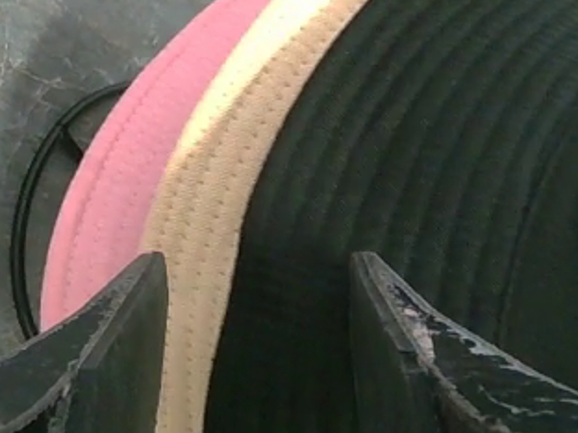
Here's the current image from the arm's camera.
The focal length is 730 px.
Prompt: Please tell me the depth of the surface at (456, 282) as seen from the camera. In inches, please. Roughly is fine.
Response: 6

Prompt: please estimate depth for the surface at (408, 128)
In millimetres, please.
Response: 158

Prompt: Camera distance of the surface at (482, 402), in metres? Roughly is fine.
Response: 0.08

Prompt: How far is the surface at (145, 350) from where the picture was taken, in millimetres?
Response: 120

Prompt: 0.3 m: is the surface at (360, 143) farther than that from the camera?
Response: no

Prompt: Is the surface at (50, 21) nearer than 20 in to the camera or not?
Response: yes

